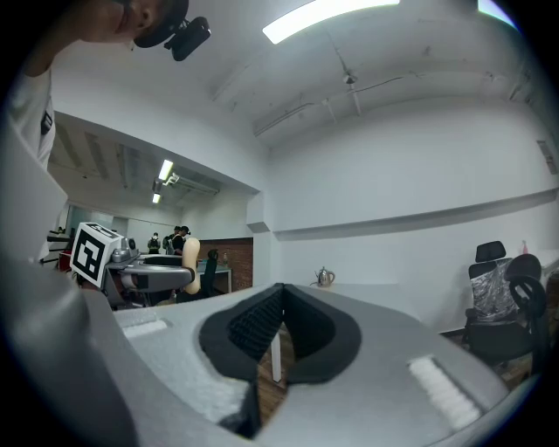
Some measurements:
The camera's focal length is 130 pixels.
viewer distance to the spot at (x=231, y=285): 2.59 meters
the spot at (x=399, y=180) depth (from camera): 1.08 meters
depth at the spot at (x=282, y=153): 2.12 meters
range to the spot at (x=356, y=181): 1.36 meters
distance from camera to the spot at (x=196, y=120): 1.22 meters
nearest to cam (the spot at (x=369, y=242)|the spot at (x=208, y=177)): the spot at (x=369, y=242)
